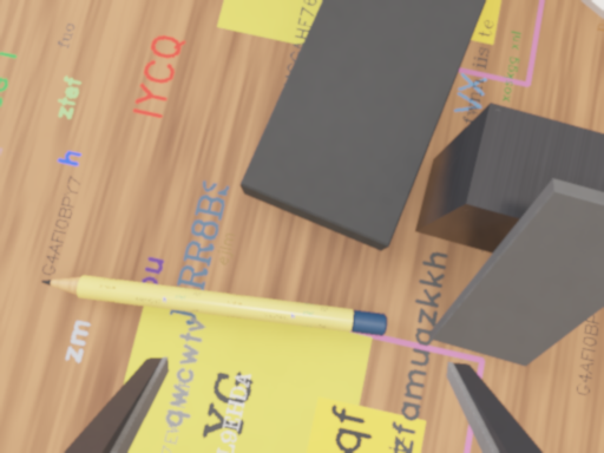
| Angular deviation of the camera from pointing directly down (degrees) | 8 degrees |
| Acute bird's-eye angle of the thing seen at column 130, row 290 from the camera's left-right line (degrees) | 7 degrees |
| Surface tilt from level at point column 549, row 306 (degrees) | 60 degrees |
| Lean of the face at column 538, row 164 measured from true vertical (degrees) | 90 degrees |
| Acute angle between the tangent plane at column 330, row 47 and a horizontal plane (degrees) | 0 degrees |
